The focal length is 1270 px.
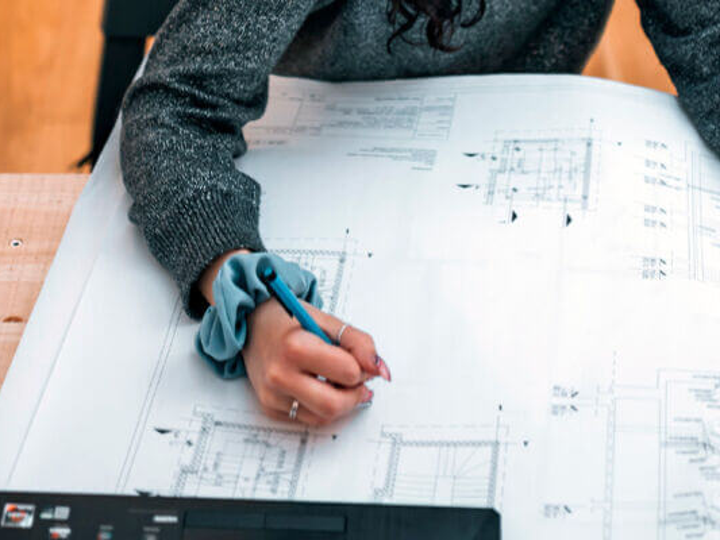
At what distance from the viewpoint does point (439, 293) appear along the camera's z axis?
2.49ft

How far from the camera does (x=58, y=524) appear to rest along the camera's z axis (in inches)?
24.9

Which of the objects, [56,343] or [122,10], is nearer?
[56,343]

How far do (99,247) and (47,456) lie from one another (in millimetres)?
184

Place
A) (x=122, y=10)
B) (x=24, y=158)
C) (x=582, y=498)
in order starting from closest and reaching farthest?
(x=582, y=498) → (x=122, y=10) → (x=24, y=158)

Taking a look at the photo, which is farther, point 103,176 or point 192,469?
point 103,176

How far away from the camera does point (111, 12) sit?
115 centimetres

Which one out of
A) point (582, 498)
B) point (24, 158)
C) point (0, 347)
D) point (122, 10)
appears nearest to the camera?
point (582, 498)

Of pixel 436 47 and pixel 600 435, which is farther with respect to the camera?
pixel 436 47

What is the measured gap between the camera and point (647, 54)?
2.09m

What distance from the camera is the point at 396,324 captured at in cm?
74

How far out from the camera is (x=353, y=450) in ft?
2.19

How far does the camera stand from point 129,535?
2.05 ft

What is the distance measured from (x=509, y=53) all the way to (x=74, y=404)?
0.59 metres

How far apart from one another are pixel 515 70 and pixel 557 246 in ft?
1.35

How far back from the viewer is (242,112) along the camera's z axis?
2.91 feet

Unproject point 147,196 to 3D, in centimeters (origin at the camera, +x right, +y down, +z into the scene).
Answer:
(-14, -5, 82)

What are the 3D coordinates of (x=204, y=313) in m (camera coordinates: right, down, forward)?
(-0.09, 0.03, 0.76)

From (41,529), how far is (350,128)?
395 mm

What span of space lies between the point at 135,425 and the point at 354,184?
249mm

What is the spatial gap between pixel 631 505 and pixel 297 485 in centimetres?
17

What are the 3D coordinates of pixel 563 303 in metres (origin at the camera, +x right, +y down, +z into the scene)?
(0.12, 0.02, 0.75)

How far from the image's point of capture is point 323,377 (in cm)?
67
